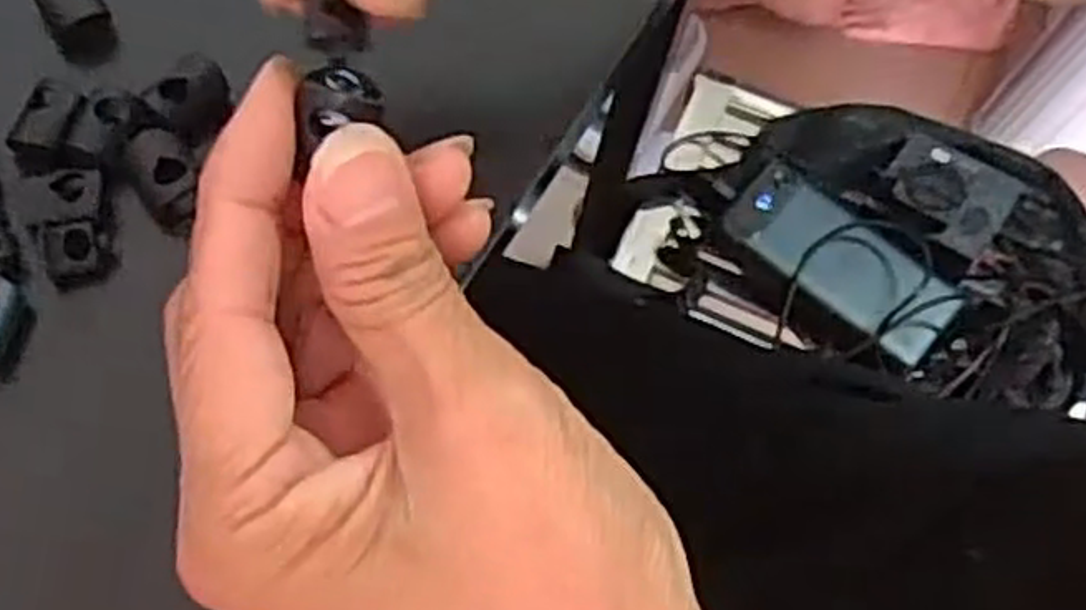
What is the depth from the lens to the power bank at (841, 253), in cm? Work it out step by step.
Edges: (733, 201), (937, 340)
Actual size parallel to the image plane ≈ 16.1 cm
Size in pixels = √((937 - 733)² + (340 - 201)²) = 247 px
Focal length ≈ 1140 px
Depth = focal length × actual size / size in pixels = 1140 × 16.1 / 247 = 74.3 cm
